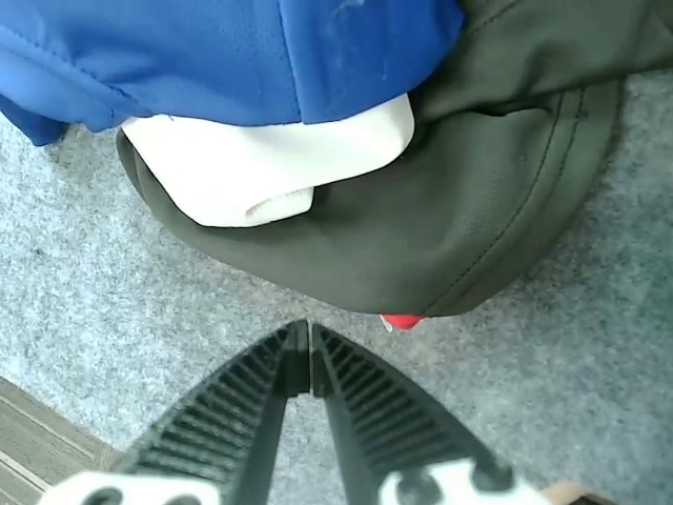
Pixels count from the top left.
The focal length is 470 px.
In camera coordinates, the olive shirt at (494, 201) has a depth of 0.147 m.
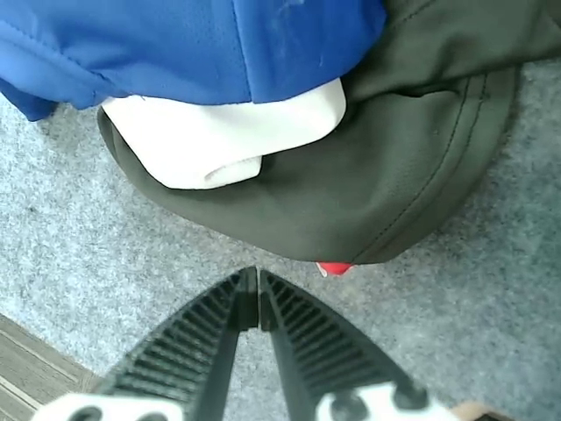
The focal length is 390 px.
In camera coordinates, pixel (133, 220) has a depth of 0.233 m.
